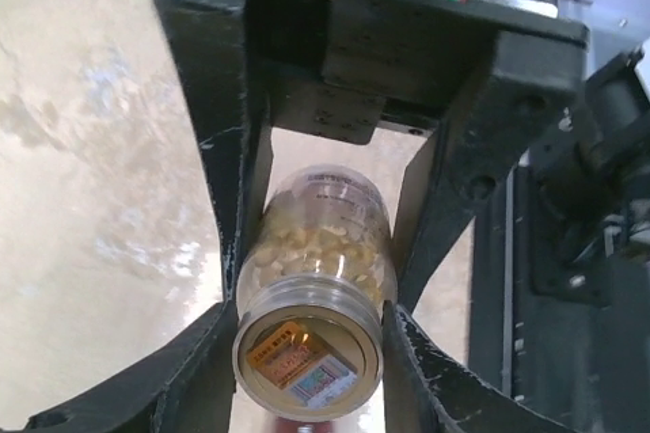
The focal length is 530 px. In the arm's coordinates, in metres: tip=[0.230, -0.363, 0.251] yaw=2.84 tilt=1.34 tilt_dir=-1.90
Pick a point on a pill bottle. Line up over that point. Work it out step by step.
Pill bottle: at (316, 284)
Going straight down, the gripper lands at: (309, 318)
Offset right in the picture ≈ 0.001 m
Offset up in the picture ≈ 0.004 m
Picture right, in the arm's axes = (cos(yaw), sin(yaw)) = (cos(2.84), sin(2.84)) = (-0.955, 0.297)
Picture up, in the arm's axes = (-sin(yaw), cos(yaw)) = (-0.297, -0.955)
Move = offset right × picture right + offset up × picture up = 0.001 × (-0.955, 0.297) + 0.004 × (-0.297, -0.955) = (-0.002, -0.004) m
Goal = tip + move = (0.230, -0.363) + (-0.002, -0.004) = (0.228, -0.367) m
Distance to move = √((-0.002)² + (-0.004)²) = 0.004 m
Lined up to begin with (within 0.02 m)? 0.004 < 0.02, so yes
